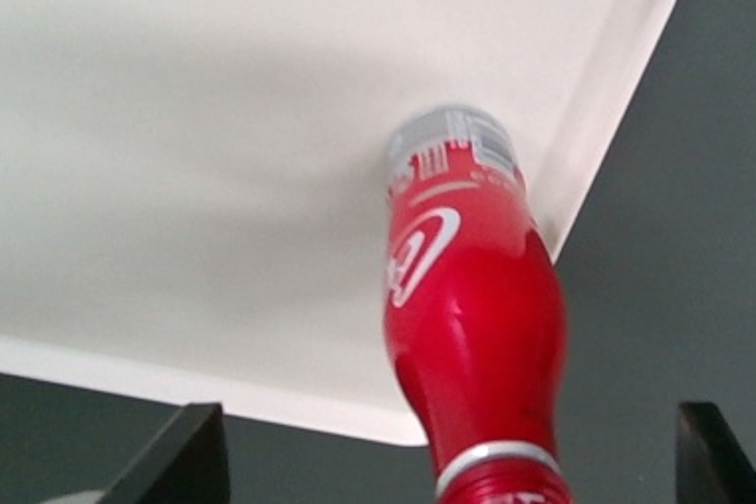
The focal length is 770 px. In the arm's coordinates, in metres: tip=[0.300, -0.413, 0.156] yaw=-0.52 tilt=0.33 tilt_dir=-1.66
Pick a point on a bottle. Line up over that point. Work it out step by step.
Bottle: pixel (475, 312)
Going straight down, the gripper lands at: (428, 293)
Offset right in the image ≈ 0.011 m
Offset up in the image ≈ 0.001 m
Image right, in the arm's axes = (cos(yaw), sin(yaw)) = (cos(-0.52), sin(-0.52)) = (0.868, -0.497)
Image up, in the arm's axes = (-sin(yaw), cos(yaw)) = (0.497, 0.868)
Move = offset right × image right + offset up × image up = 0.011 × (0.868, -0.497) + 0.001 × (0.497, 0.868) = (0.010, -0.005) m
New position = tip + move = (0.300, -0.413) + (0.010, -0.005) = (0.310, -0.418) m
Distance to move = √(0.010² + (-0.005)²) = 0.011 m
Lined up to begin with (within 0.02 m)? 0.011 < 0.02, so yes
